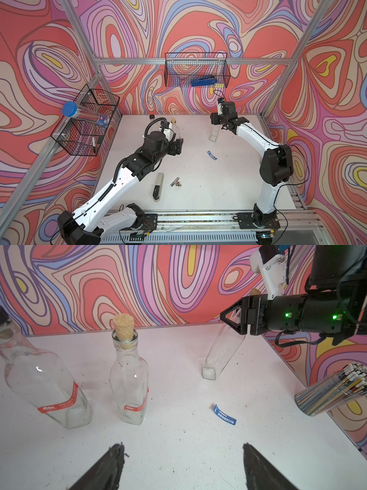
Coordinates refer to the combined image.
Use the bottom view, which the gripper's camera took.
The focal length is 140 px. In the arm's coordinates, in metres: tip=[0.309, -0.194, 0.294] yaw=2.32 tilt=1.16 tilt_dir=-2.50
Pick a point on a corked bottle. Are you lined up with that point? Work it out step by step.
Corked bottle: pixel (129, 378)
Spot straight below the gripper: (149, 480)
Error right in the image ≈ -0.058 m
Error up in the image ≈ 0.105 m
Image right, in the arm's axes = (cos(yaw), sin(yaw)) = (cos(2.32), sin(2.32)) = (-0.681, 0.732)
Image up, in the arm's axes = (-sin(yaw), cos(yaw)) = (-0.732, -0.681)
Move = error right × image right + error up × image up = -0.058 × (-0.681, 0.732) + 0.105 × (-0.732, -0.681) = (-0.037, -0.114) m
Goal = tip + move = (0.309, -0.194) + (-0.037, -0.114) = (0.272, -0.308) m
Length of the move = √((-0.037)² + (-0.114)²) = 0.120 m
Lined up (within 0.02 m)? 0.120 ≥ 0.02, so no
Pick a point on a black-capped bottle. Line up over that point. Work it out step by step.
Black-capped bottle: pixel (41, 382)
Spot straight below the gripper: (149, 480)
Error right in the image ≈ -0.172 m
Error up in the image ≈ 0.092 m
Image right, in the arm's axes = (cos(yaw), sin(yaw)) = (cos(2.32), sin(2.32)) = (-0.681, 0.732)
Image up, in the arm's axes = (-sin(yaw), cos(yaw)) = (-0.732, -0.681)
Move = error right × image right + error up × image up = -0.172 × (-0.681, 0.732) + 0.092 × (-0.732, -0.681) = (0.050, -0.189) m
Goal = tip + move = (0.309, -0.194) + (0.050, -0.189) = (0.359, -0.383) m
Length of the move = √(0.050² + (-0.189)²) = 0.196 m
Lined up already (within 0.02 m)? 0.196 ≥ 0.02, so no
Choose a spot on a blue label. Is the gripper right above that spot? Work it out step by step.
Blue label: pixel (224, 417)
Spot straight below the gripper: (149, 480)
Error right in the image ≈ 0.203 m
Error up in the image ≈ 0.145 m
Image right, in the arm's axes = (cos(yaw), sin(yaw)) = (cos(2.32), sin(2.32)) = (-0.681, 0.732)
Image up, in the arm's axes = (-sin(yaw), cos(yaw)) = (-0.732, -0.681)
Move = error right × image right + error up × image up = 0.203 × (-0.681, 0.732) + 0.145 × (-0.732, -0.681) = (-0.244, 0.050) m
Goal = tip + move = (0.309, -0.194) + (-0.244, 0.050) = (0.065, -0.144) m
Length of the move = √((-0.244)² + 0.050²) = 0.249 m
Lined up (within 0.02 m)? 0.249 ≥ 0.02, so no
